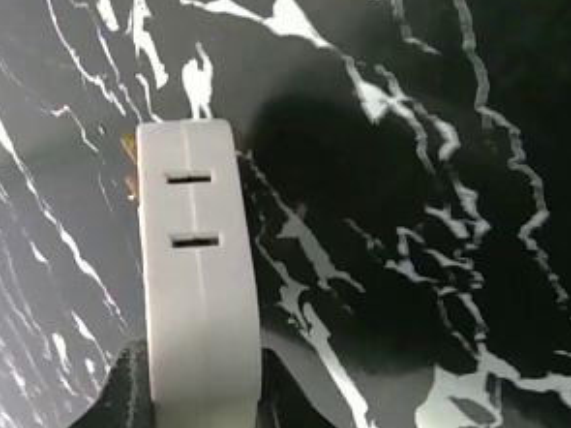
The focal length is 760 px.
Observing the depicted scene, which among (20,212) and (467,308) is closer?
(467,308)

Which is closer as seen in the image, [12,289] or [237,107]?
[237,107]

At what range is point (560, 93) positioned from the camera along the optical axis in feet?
0.303

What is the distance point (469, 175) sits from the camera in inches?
4.23

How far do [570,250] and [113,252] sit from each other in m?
0.150

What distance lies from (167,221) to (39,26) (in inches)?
4.40

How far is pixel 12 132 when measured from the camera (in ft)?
0.826

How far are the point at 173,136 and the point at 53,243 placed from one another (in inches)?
5.93

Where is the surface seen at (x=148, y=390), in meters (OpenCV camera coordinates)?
(-0.021, 0.027, 0.115)

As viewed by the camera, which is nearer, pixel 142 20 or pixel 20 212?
pixel 142 20

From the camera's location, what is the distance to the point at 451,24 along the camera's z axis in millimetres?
100

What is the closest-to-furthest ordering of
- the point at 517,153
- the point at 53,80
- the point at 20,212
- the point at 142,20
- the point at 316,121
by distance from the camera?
the point at 517,153
the point at 316,121
the point at 142,20
the point at 53,80
the point at 20,212

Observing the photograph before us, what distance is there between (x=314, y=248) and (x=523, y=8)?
62mm

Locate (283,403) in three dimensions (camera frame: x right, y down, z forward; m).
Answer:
(0.000, 0.028, 0.109)

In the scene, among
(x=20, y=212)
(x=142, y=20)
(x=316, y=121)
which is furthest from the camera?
(x=20, y=212)

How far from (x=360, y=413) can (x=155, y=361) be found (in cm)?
5.9

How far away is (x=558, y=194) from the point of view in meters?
0.098

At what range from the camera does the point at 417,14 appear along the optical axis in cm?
10.4

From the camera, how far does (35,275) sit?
29.4cm

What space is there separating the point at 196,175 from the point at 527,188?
1.94 inches

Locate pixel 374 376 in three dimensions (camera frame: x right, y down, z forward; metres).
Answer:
(0.016, 0.031, 0.142)

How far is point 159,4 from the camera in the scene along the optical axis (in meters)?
0.152

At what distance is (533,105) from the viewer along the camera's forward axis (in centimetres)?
9.6
